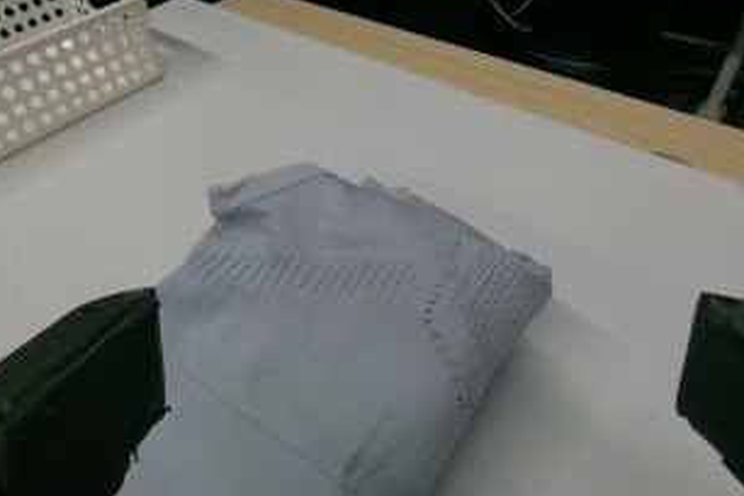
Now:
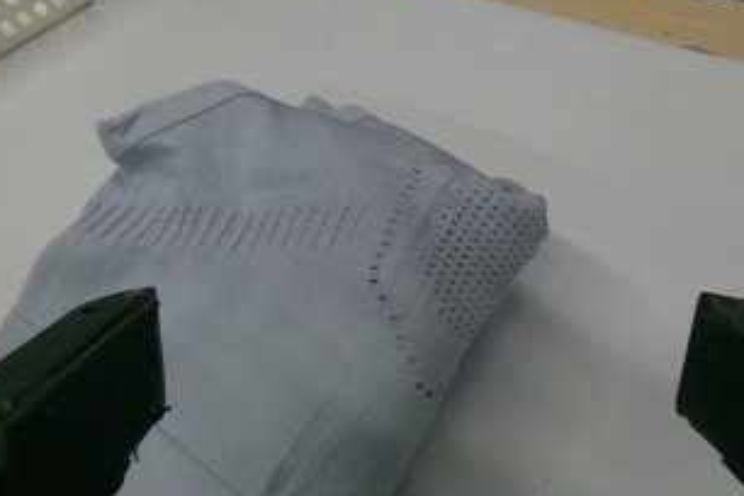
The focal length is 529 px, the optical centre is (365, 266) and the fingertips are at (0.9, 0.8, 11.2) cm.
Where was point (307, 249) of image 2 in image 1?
[374, 295]
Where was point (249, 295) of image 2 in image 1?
[325, 327]
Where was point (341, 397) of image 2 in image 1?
[403, 404]
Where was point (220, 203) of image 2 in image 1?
[303, 256]
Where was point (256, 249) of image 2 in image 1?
[331, 293]
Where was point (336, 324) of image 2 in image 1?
[397, 351]
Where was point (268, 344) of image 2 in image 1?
[342, 364]
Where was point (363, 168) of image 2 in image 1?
[418, 238]
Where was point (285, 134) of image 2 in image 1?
[356, 208]
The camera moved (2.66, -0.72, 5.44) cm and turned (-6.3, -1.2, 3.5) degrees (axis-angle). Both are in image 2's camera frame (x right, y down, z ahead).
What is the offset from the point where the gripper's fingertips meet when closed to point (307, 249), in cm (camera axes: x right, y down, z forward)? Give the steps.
Same point in image 1: (374, 295)
Lens distortion: small
Corrected for the turn = (374, 295) rotated by (6.3, 1.2, -3.5) degrees = (385, 236)
Parallax in x = 385 - 307 = 78 px
Pixels from centre = 385 - 365 = 20 px
Depth = (focal length * move right - pixels from centre * move ahead) / parallax = (529 * 2.66 - 20 * 5.44) / 78 = (1407.14 - 108.8) / 78 = 1298.34 / 78 = 16.6 cm
Right of the camera = (x - centre x) * depth / focal length = (307 - 365) * 16.6 / 529 = -1.8 cm
Down from the camera = (y - centre y) * depth / focal length = (249 - 266) * 16.6 / 529 = -0.5 cm
Offset = (right, down, depth) - fingertips = (-1.8, -0.5, 16.6) - (0.9, 0.8, 11.2) = (-2.7, -1.3, 5.4) cm
Would closing now pinch that exact spot? no
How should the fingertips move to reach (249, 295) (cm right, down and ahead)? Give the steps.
Same point in image 1: (325, 327)
Lens distortion: small
Corrected for the turn = (325, 327) rotated by (6.3, 1.2, -3.5) degrees = (338, 271)
Parallax in x = 338 - 249 = 89 px
Pixels from centre = 338 - 365 = -27 px
Depth = (focal length * move right - pixels from centre * move ahead) / parallax = (529 * 2.66 - (-27) * 5.44) / 89 = (1407.14 - (-146.88)) / 89 = 1554.02 / 89 = 17.5 cm
Right of the camera = (x - centre x) * depth / focal length = (249 - 365) * 17.5 / 529 = -3.8 cm
Down from the camera = (y - centre y) * depth / focal length = (295 - 266) * 17.5 / 529 = 1.0 cm
Offset = (right, down, depth) - fingertips = (-3.8, 1.0, 17.5) - (0.9, 0.8, 11.2) = (-4.7, 0.2, 6.3) cm
Would closing now pinch that exact spot? no
